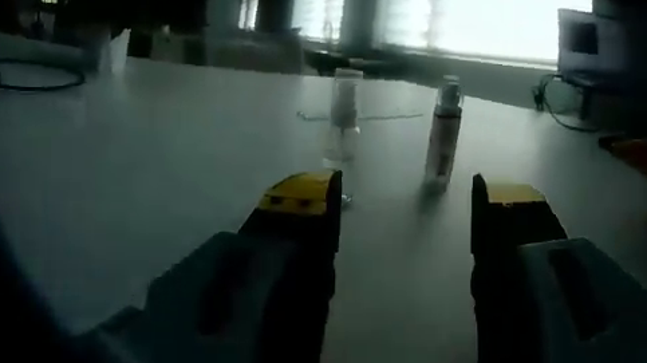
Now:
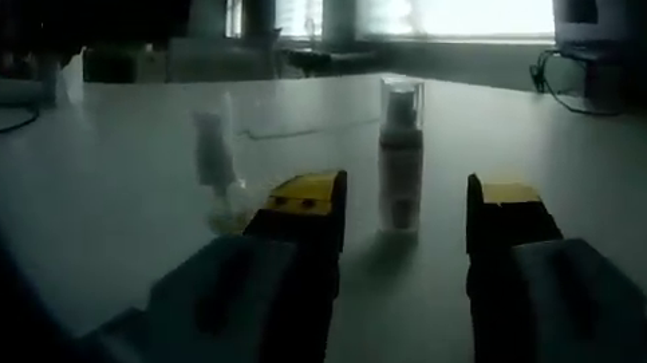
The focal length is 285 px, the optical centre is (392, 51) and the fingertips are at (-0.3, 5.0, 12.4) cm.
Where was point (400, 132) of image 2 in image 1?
[450, 108]
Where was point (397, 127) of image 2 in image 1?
[448, 105]
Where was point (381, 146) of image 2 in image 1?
[435, 117]
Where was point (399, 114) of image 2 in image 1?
[450, 97]
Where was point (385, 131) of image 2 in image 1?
[439, 107]
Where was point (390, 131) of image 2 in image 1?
[443, 107]
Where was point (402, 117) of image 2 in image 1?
[451, 98]
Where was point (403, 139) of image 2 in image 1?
[454, 112]
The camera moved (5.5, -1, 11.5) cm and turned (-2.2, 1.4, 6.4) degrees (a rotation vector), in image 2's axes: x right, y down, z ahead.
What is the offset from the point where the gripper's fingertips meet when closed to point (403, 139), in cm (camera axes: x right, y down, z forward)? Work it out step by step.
Same point in image 1: (454, 112)
Lens distortion: small
With the camera's turn undone = (454, 112) rotated by (2.2, -1.4, -6.4) degrees = (452, 94)
Shift in x = 452 - 403 = 49 px
Pixels from centre = 452 - 392 = 60 px
Depth = (focal length × move right - pixels from centre × move ahead) / shift = (285 × 5.5 - 60 × 11.5) / 49 = (1567.5 - 690) / 49 = 877.5 / 49 = 17.9 cm
Right of the camera ≈ 0.8 cm
Down from the camera ≈ 5.8 cm
From the fingertips = (right, down, depth) - fingertips = (0.8, 5.8, 17.9) - (-0.3, 5.0, 12.4) = (1.1, 0.8, 5.5) cm
Would closing now pinch that exact spot? no
